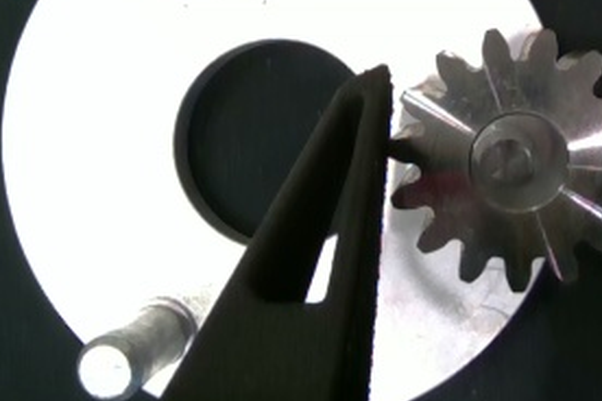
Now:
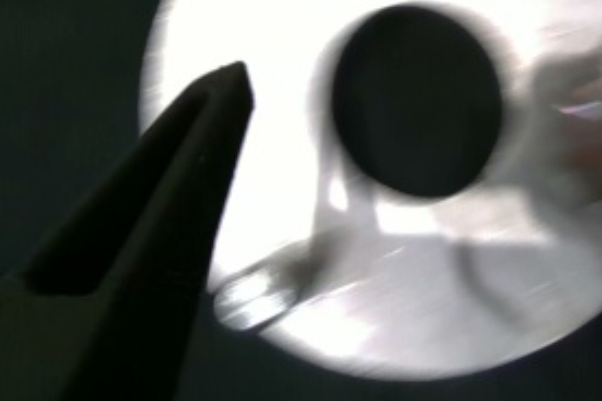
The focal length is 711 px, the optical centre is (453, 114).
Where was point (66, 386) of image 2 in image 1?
on the gripper
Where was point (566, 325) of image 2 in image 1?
[447, 361]
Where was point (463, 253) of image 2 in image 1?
hidden
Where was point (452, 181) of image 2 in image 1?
hidden
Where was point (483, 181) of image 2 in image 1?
hidden
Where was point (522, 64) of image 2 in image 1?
hidden
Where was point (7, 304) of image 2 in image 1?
on the gripper
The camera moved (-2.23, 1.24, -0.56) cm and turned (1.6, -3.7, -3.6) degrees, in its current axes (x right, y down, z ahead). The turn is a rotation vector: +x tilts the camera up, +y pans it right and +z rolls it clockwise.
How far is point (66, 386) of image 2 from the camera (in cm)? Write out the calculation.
Same point in image 1: it moves with the camera, so can't triangulate
Depth ≈ 6.7 cm
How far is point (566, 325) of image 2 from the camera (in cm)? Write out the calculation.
Same point in image 1: (447, 361)
Lens distortion: small
Without the rotation = (447, 361) rotated by (-1.6, 3.7, 3.6) degrees = (477, 384)
Shift in x = 477 - 566 = -89 px
Pixels from centre = 477 - 453 = 24 px
Depth = (focal length * move right - pixels from centre * move ahead) / shift = (711 * (-2.23) - 24 * (-0.56)) / (-89) = (-1585.53 - (-13.44)) / (-89) = -1572.09 / (-89) = 17.7 cm
